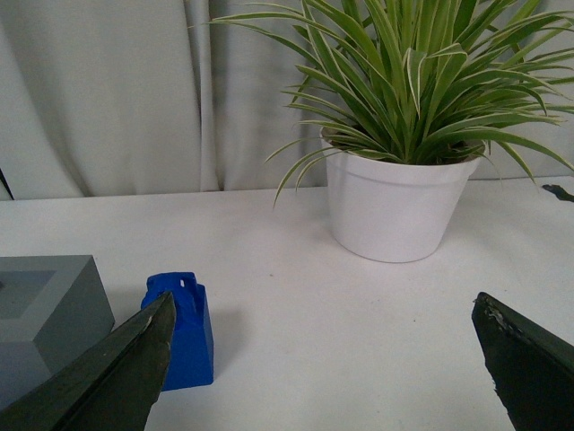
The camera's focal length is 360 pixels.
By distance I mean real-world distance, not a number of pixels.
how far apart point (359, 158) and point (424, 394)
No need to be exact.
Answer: approximately 9 inches
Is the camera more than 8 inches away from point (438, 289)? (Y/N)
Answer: Y
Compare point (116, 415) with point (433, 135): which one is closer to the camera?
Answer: point (116, 415)
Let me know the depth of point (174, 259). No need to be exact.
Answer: approximately 17 inches
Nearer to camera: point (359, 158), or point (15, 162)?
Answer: point (359, 158)
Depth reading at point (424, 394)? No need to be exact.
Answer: approximately 11 inches
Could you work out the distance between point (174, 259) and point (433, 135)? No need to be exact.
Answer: approximately 13 inches
